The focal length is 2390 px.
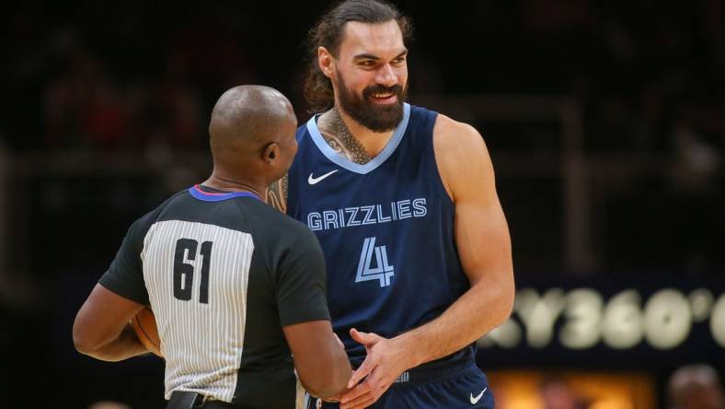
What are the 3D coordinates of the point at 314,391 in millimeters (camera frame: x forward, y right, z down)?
(6660, -135, 520)

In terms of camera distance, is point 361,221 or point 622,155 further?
point 622,155

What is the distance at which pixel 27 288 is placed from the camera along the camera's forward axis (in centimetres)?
1867

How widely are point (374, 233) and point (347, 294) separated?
0.80ft

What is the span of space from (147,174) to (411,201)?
1019 cm

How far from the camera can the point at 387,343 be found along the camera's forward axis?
313 inches

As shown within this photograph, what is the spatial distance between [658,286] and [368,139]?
1017 cm

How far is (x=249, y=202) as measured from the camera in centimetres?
679

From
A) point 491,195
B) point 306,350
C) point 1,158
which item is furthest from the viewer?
point 1,158

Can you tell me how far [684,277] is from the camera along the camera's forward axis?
18875 mm

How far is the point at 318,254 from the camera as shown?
6664 millimetres

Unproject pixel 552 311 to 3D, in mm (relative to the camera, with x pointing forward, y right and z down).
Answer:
(18703, 1488, 840)

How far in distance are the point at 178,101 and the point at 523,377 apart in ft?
15.7

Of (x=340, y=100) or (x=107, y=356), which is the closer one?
(x=107, y=356)

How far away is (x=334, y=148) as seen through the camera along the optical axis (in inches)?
356

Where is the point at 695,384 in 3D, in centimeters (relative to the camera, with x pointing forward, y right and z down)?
(1652, 230, 124)

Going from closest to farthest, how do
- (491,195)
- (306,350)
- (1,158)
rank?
(306,350)
(491,195)
(1,158)

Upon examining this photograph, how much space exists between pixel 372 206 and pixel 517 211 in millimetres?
10632

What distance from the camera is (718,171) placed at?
20.1m

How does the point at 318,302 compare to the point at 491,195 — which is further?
the point at 491,195

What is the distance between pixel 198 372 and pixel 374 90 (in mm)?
2211

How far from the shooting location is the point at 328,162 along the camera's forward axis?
8.94m

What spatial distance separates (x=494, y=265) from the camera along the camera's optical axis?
8.55 m
